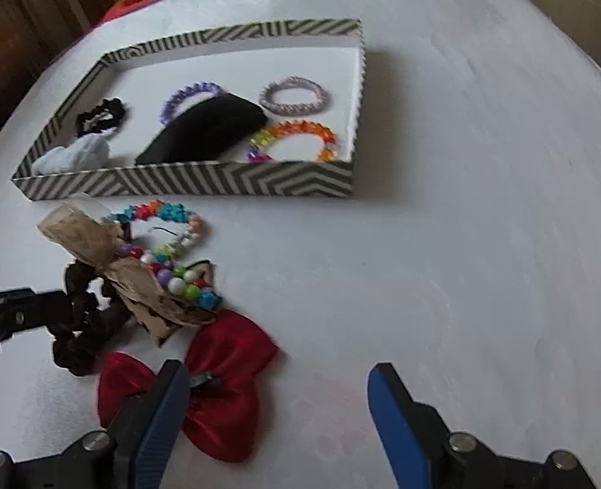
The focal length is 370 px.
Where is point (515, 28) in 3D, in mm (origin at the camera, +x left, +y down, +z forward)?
(-278, -280, 356)

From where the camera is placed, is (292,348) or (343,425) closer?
(343,425)

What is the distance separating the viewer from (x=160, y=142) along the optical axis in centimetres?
26.5

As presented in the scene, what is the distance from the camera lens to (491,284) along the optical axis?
207mm

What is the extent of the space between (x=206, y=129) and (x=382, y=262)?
0.553 feet

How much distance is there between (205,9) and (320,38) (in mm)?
181

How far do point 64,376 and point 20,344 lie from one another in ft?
0.203

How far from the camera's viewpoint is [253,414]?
17.3cm

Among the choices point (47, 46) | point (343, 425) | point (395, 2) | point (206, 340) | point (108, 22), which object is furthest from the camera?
point (47, 46)

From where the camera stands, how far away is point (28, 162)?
0.306 metres

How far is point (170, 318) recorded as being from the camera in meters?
0.190

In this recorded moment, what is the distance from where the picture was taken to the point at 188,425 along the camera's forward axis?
0.171 metres

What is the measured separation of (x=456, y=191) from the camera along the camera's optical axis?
0.817 feet

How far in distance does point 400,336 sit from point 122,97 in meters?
0.398

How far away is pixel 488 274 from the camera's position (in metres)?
0.211

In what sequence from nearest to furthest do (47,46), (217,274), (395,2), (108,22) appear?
(217,274) < (395,2) < (108,22) < (47,46)

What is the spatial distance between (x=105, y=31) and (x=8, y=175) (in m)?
0.272

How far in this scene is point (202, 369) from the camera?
188mm

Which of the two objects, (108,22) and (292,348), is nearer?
(292,348)

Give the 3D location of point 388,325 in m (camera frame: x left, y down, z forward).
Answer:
(-0.050, 0.045, 0.202)

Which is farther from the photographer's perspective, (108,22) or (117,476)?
(108,22)

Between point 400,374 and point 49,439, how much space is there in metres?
0.230

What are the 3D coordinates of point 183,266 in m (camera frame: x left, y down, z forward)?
(0.079, 0.014, 0.241)
